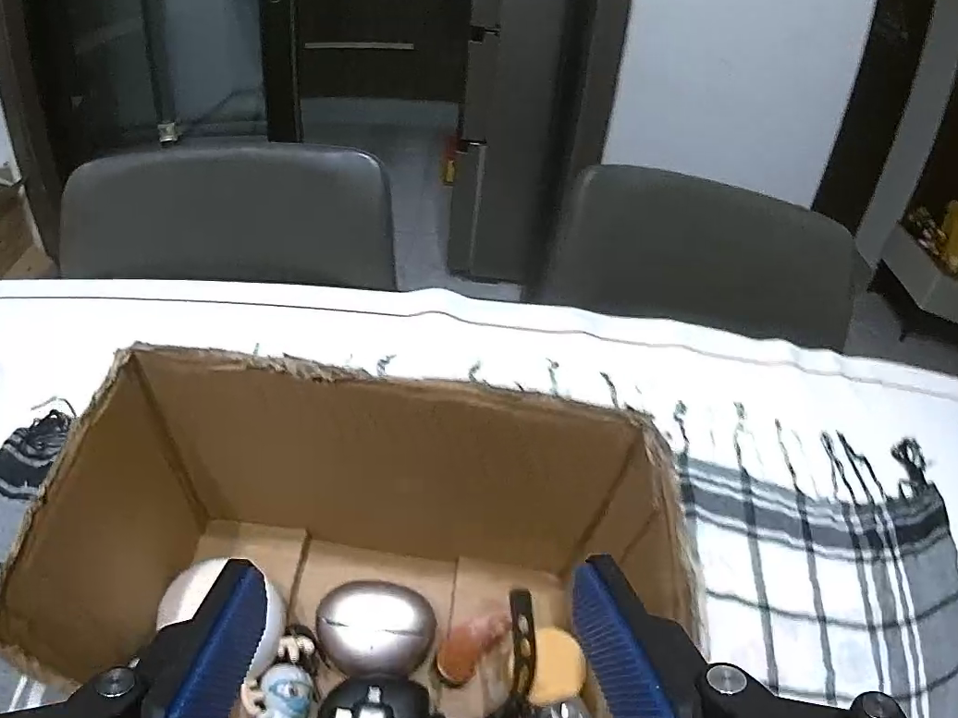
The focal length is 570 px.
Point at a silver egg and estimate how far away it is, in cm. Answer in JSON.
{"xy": [374, 627], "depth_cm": 27.4}
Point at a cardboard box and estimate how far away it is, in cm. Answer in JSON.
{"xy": [467, 493], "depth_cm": 27.0}
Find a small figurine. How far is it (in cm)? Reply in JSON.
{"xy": [288, 689], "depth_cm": 25.6}
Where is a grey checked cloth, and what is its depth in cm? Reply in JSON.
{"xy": [837, 598], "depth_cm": 31.2}
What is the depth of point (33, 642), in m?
0.167
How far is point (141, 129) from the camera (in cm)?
126.8
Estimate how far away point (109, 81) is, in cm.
115.4
